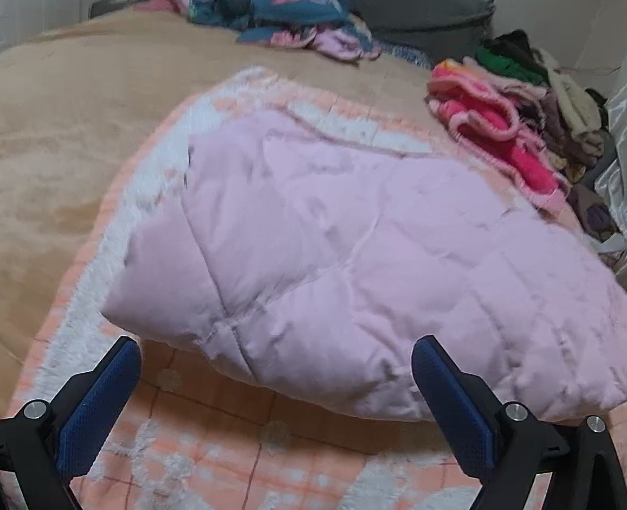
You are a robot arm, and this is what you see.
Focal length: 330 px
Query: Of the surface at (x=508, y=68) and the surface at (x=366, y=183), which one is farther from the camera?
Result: The surface at (x=508, y=68).
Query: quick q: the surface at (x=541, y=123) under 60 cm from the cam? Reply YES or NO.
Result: NO.
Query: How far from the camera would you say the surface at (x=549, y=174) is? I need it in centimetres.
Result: Approx. 65.9 cm.
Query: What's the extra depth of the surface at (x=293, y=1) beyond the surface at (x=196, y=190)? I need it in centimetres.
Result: Approx. 77.5 cm.
